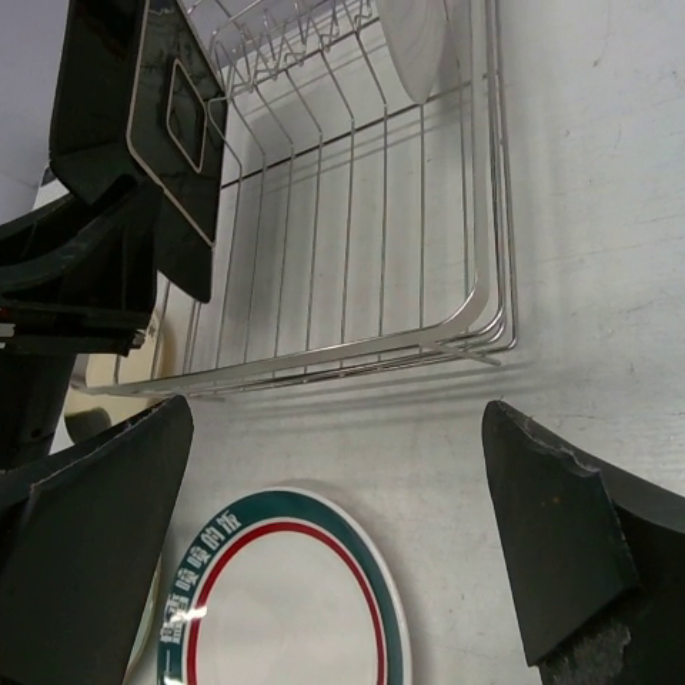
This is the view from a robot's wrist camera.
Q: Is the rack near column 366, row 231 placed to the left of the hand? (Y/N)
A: N
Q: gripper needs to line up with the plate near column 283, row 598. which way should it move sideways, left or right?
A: left
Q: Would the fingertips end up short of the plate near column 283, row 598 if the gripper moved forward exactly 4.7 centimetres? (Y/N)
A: N
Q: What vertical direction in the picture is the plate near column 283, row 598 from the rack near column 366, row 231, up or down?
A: down
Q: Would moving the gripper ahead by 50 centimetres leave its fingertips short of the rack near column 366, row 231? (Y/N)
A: N
